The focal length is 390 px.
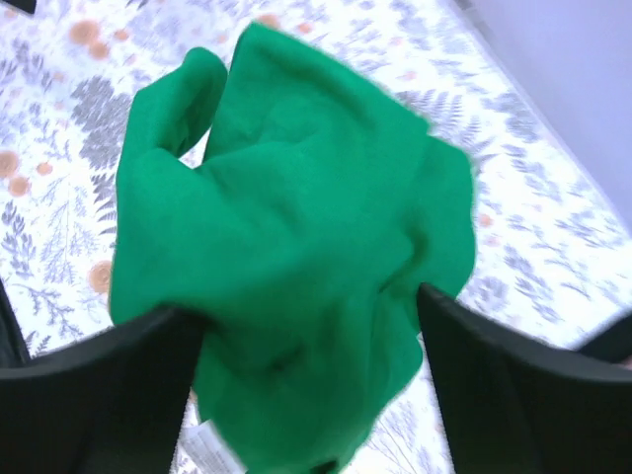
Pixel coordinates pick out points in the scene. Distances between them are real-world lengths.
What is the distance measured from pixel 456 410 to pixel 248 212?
0.292 feet

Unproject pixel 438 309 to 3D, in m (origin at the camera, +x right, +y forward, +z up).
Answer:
(0.039, 0.124, -0.022)

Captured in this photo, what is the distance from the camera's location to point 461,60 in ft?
1.784

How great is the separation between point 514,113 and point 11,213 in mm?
681

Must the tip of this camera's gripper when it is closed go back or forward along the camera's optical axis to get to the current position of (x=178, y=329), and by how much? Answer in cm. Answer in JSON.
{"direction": "back", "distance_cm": 3.3}

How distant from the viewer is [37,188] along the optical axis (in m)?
0.505

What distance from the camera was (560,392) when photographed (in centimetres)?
6.2

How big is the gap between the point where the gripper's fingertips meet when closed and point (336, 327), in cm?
1.8

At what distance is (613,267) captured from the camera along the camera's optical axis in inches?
18.63

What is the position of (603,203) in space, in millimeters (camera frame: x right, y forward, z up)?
(370, 494, 48)

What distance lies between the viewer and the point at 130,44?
1.816 feet

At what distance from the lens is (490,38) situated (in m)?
0.549

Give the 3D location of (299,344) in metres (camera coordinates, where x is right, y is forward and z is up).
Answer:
(-0.006, 0.139, -0.037)

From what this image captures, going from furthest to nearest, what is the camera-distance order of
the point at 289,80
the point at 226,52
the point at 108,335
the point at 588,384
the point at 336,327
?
the point at 226,52
the point at 289,80
the point at 336,327
the point at 108,335
the point at 588,384

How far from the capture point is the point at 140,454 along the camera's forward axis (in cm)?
9.3

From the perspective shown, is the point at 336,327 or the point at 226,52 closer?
the point at 336,327

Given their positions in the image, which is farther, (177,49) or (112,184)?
(177,49)

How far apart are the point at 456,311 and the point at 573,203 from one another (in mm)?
483

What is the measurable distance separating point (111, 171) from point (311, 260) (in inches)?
18.75

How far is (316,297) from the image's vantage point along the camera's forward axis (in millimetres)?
133

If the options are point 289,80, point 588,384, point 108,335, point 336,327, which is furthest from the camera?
point 289,80

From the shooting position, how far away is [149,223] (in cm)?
12.7

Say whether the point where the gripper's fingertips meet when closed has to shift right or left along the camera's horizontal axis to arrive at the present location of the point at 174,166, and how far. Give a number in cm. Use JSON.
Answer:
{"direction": "left", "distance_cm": 4.9}

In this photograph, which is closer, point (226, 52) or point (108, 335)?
point (108, 335)

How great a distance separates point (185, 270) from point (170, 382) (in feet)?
0.112

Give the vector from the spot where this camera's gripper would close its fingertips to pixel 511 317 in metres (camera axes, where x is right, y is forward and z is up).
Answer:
(0.233, 0.310, -0.072)

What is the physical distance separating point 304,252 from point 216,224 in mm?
30
